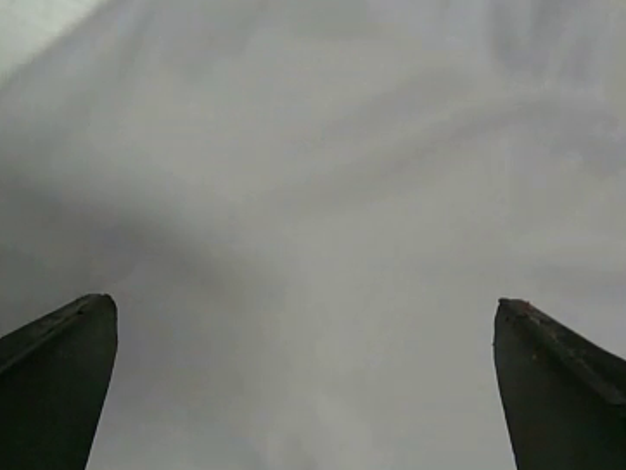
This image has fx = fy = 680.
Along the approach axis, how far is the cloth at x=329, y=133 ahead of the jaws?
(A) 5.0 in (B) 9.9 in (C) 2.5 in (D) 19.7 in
(A)

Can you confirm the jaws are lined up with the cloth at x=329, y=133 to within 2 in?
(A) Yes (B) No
(B)

